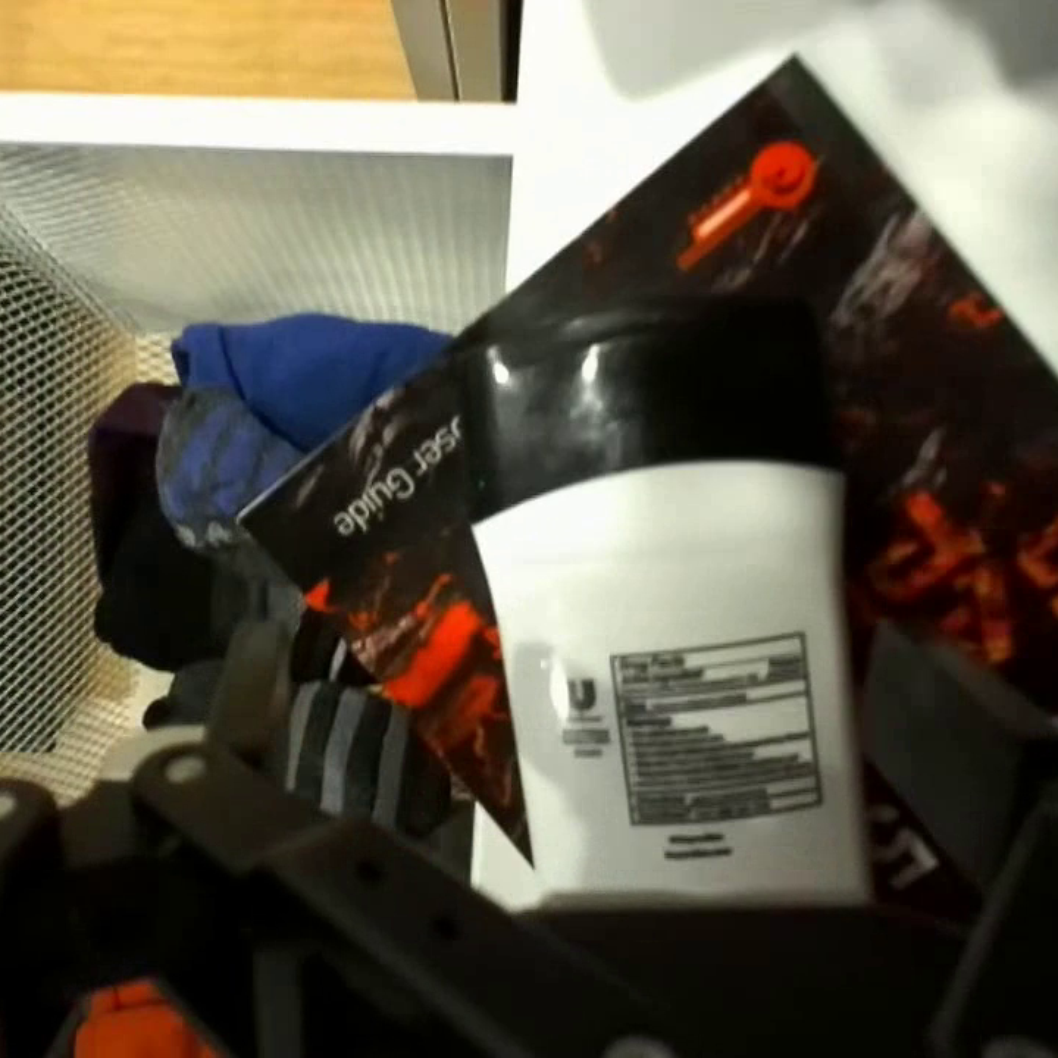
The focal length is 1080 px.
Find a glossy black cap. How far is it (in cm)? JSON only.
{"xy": [647, 384], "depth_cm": 19.0}
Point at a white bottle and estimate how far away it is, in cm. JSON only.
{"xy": [654, 479], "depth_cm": 19.1}
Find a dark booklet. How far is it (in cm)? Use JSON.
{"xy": [1020, 548], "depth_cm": 21.1}
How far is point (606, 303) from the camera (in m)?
0.214
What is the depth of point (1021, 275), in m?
0.209
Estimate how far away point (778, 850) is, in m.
0.196
